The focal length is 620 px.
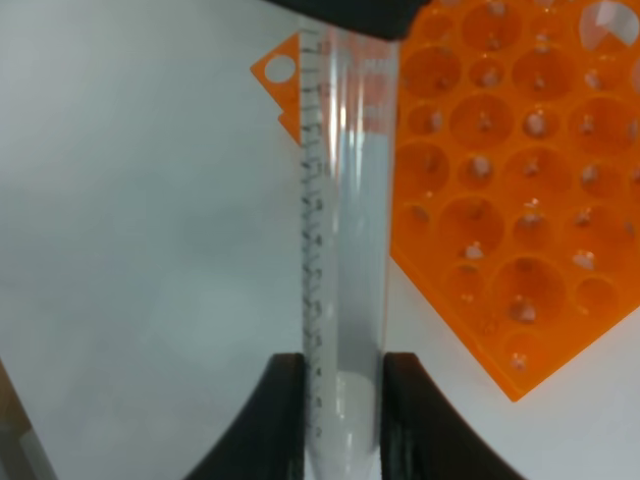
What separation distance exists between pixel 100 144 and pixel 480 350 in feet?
0.550

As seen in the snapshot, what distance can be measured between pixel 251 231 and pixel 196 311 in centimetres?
3.6

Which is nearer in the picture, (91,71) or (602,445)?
(602,445)

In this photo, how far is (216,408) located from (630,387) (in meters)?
0.135

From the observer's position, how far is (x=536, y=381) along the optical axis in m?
0.179

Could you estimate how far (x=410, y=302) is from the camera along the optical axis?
209mm

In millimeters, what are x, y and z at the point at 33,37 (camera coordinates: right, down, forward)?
(-123, -87, 269)

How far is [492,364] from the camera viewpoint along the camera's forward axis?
18.3cm

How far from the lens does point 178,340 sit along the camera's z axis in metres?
0.228

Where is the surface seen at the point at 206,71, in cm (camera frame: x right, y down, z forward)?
(-4.6, -6.8, 25.4)

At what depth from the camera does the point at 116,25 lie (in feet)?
0.871

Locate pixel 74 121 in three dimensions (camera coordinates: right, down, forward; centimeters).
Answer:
(-10.0, -4.8, 25.6)

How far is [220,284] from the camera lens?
23.1 cm

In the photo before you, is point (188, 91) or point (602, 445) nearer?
point (602, 445)

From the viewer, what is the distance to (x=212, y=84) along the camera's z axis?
9.93 inches

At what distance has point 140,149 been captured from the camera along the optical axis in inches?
9.82

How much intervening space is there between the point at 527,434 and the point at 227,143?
0.149 meters

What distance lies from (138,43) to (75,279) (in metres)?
0.101

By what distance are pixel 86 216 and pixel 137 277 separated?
3.3cm

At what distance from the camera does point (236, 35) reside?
0.842 ft
